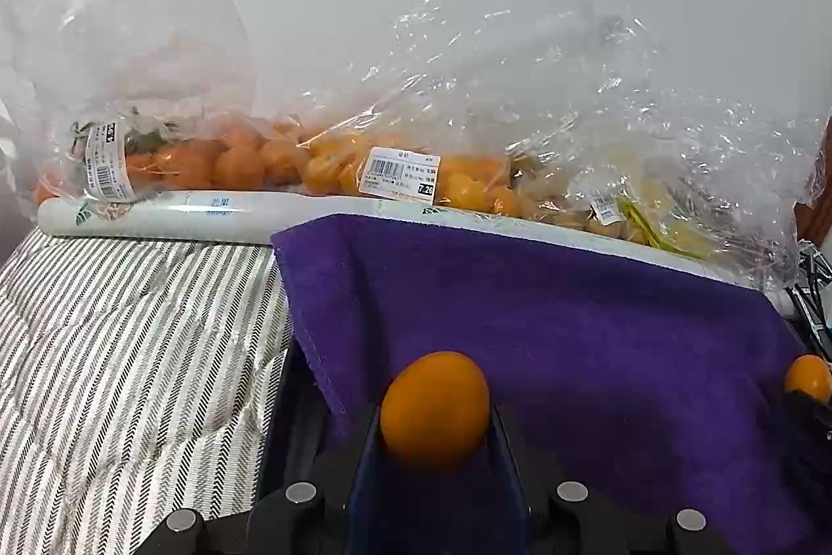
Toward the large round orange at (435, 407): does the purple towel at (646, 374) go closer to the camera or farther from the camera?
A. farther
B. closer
B. closer
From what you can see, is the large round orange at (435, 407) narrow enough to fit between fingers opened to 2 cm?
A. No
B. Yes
A. No
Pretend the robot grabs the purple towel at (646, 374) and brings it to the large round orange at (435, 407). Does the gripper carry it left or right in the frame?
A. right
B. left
B. left
